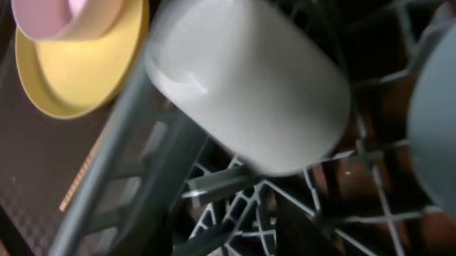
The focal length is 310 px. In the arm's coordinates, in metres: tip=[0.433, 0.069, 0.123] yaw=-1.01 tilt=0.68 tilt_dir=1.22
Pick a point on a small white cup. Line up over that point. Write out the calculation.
Small white cup: at (240, 69)
Going straight down, the gripper lands at: (298, 183)
Offset right in the image ~ 0.000 m
Offset up in the image ~ 0.054 m
Image right, in the arm's axes = (cos(yaw), sin(yaw)) = (cos(-1.01), sin(-1.01)) = (0.532, -0.847)
Image up, in the arm's axes = (-sin(yaw), cos(yaw)) = (0.847, 0.532)
Move = offset right * image right + offset up * image up = 0.000 * (0.532, -0.847) + 0.054 * (0.847, 0.532) = (0.046, 0.029) m
New position = tip + move = (0.433, 0.069) + (0.046, 0.029) = (0.479, 0.098) m
Length of the move = sqrt(0.046**2 + 0.029**2) = 0.054 m
Lined up already (within 0.02 m)? 0.054 >= 0.02, so no
